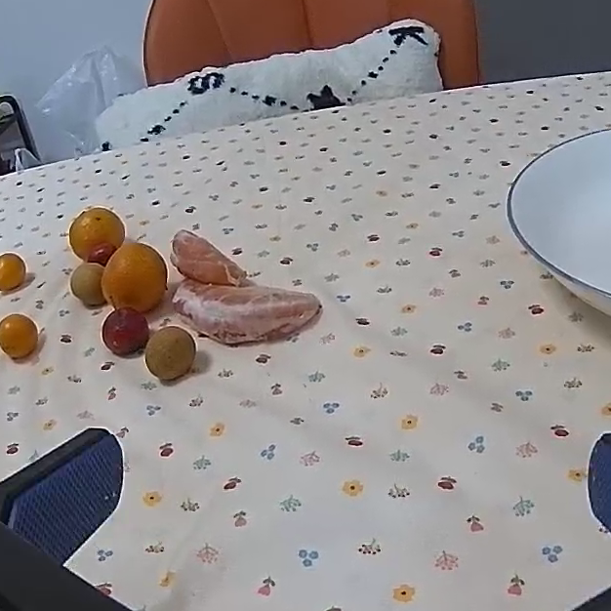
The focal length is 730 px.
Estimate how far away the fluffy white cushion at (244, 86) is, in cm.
100.9
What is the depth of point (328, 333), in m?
0.38
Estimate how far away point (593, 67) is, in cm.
202.2
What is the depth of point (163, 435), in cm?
32.7
